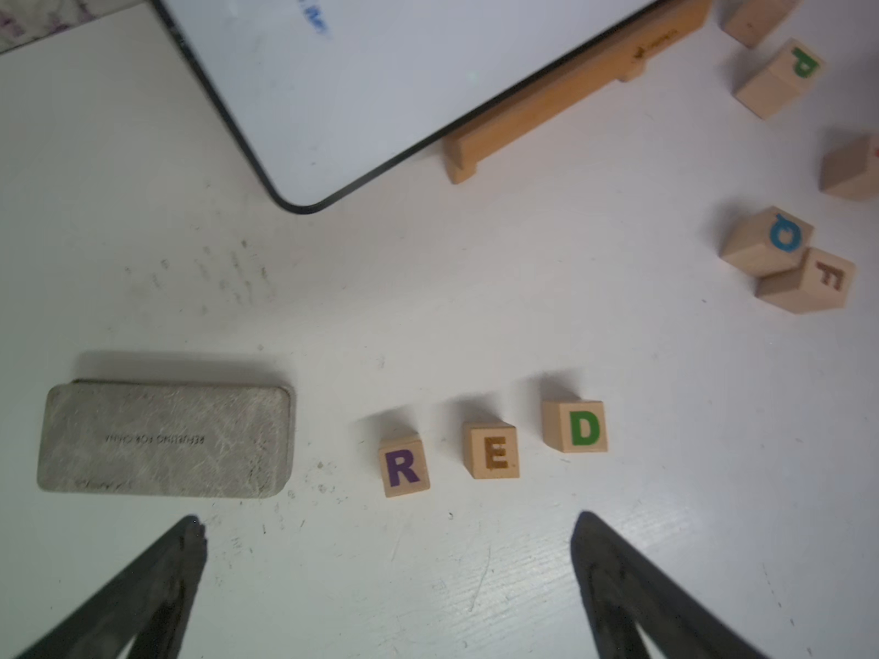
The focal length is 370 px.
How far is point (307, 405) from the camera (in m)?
0.273
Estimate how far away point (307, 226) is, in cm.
29.0
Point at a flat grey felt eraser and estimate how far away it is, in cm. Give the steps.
Pixel: (165, 439)
Edges: (41, 436), (293, 441)
Apparent size = √((293 - 41)² + (441 - 436)²) = 252 px
Physical size ≈ 16.5 cm
Depth = focal length · physical size / apparent size = 370 · 16.5 / 252 = 24.2 cm
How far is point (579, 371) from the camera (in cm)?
26.9
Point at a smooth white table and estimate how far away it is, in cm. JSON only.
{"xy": [438, 598], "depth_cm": 25.3}
